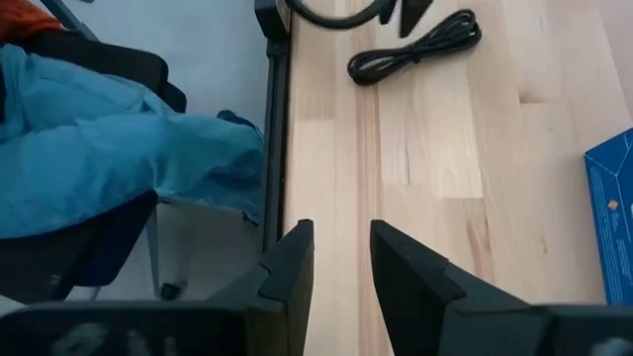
> Checking: how far is the spot at pixel <583, 210> from my camera right now? Use a full sentence.
The camera sees the spot at pixel <583, 210> at a depth of 28.1 centimeters.
> How far back from the lens is the spot at pixel <246, 230>? Use a full sentence.
The estimated depth of the spot at pixel <246, 230> from the camera is 109.9 centimeters.
> Need depth of the spot at pixel <335, 277> from the camera. Use a full sentence.
In camera coordinates, the spot at pixel <335, 277> has a depth of 28.9 centimeters.
> Distance from camera to the spot at pixel <192, 268> minus distance to the spot at pixel <599, 186>: what is it? Use a full sentence.
Compared with the spot at pixel <599, 186>, the spot at pixel <192, 268> is farther from the lens by 81.1 centimeters.
> From the camera's point of view, is the spot at pixel <69, 45> more than 50 centimeters away? Reply YES or NO.
YES
